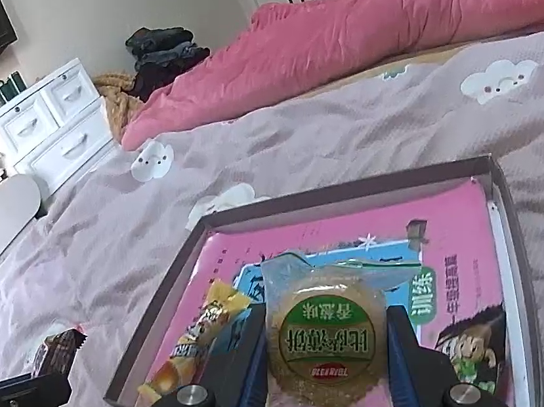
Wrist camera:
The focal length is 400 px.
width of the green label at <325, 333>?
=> Side to side, the width of the green label at <325, 333> is about 0.025 m.
